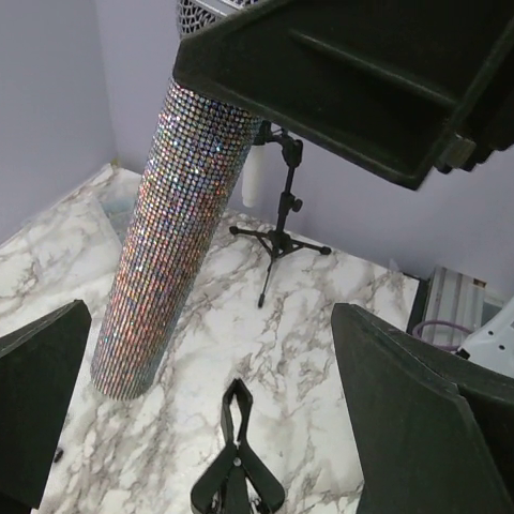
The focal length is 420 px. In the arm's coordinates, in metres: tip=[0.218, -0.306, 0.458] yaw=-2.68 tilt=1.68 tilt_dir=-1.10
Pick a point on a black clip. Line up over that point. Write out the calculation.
Black clip: at (220, 492)
Going straight down, the gripper lands at: (207, 458)
Gap right in the image ≈ 0.007 m
Gap up in the image ≈ -0.015 m
Image right, in the arm's axes = (cos(yaw), sin(yaw)) = (cos(-2.68), sin(-2.68)) = (-0.895, -0.445)
Image up, in the arm's axes = (-sin(yaw), cos(yaw)) = (0.445, -0.895)
Move = gap right × image right + gap up × image up = 0.007 × (-0.895, -0.445) + (-0.015) × (0.445, -0.895) = (-0.013, 0.010) m
Target = tip + move = (0.218, -0.306) + (-0.013, 0.010) = (0.205, -0.296) m
Length of the move = √((-0.013)² + 0.010²) = 0.016 m
Lined up to begin with (within 0.02 m)? 0.016 < 0.02, so yes
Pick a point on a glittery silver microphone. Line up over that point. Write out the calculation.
Glittery silver microphone: at (202, 139)
Going straight down, the gripper lands at: (207, 458)
Gap right in the image ≈ -0.007 m
Gap up in the image ≈ 0.049 m
Image right, in the arm's axes = (cos(yaw), sin(yaw)) = (cos(-2.68), sin(-2.68)) = (-0.895, -0.445)
Image up, in the arm's axes = (-sin(yaw), cos(yaw)) = (0.445, -0.895)
Move = gap right × image right + gap up × image up = -0.007 × (-0.895, -0.445) + 0.049 × (0.445, -0.895) = (0.028, -0.041) m
Target = tip + move = (0.218, -0.306) + (0.028, -0.041) = (0.246, -0.347) m
Length of the move = √(0.028² + (-0.041)²) = 0.050 m
Lined up to begin with (within 0.02 m)? 0.050 ≥ 0.02, so no
